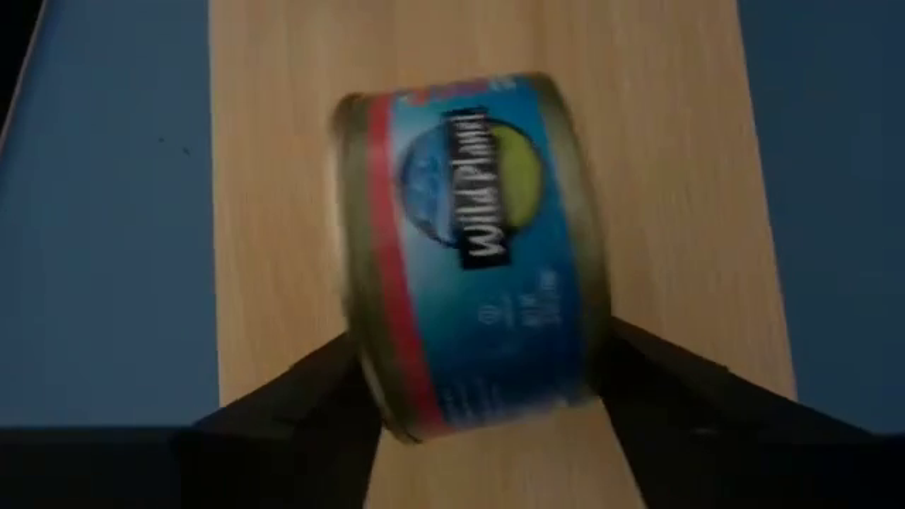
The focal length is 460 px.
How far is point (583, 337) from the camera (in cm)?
7.5
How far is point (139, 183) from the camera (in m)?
0.249
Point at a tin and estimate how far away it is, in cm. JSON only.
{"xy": [470, 248], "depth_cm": 7.2}
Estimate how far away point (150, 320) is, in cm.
23.9
